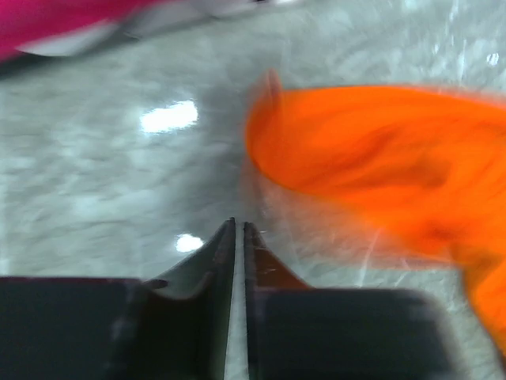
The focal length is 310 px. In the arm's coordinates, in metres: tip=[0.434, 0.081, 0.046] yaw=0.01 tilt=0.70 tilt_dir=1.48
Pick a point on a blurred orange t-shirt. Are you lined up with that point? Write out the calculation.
Blurred orange t-shirt: at (371, 158)
Spot straight below the gripper: (237, 211)
Offset right in the image ≈ 0.077 m
Offset up in the image ≈ 0.031 m
Image right, in the arm's axes = (cos(yaw), sin(yaw)) = (cos(0.01), sin(0.01)) = (1.000, 0.010)
Image up, in the arm's axes = (-sin(yaw), cos(yaw)) = (-0.010, 1.000)
Move = offset right × image right + offset up × image up = 0.077 × (1.000, 0.010) + 0.031 × (-0.010, 1.000) = (0.077, 0.032) m
Target = tip + move = (0.434, 0.081) + (0.077, 0.032) = (0.511, 0.113) m
Length of the move = √(0.077² + 0.032²) = 0.083 m
Lined up (within 0.02 m)? 0.083 ≥ 0.02, so no
